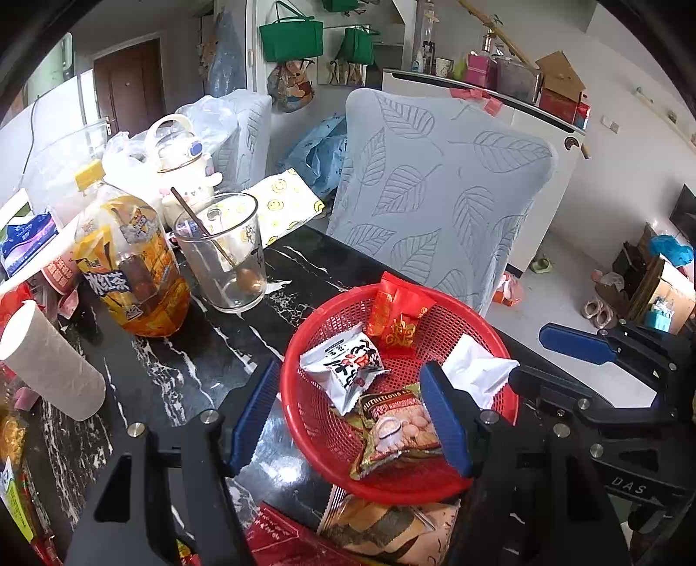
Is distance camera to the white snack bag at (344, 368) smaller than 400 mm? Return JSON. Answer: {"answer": true}
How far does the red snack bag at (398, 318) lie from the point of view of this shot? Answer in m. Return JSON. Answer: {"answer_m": 0.221}
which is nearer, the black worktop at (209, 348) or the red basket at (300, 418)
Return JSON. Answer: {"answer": "red basket"}
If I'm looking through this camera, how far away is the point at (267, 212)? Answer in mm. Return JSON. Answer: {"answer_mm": 344}
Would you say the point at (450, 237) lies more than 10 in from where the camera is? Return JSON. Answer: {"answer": true}
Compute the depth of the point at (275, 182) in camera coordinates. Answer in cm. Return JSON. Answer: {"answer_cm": 35.5}
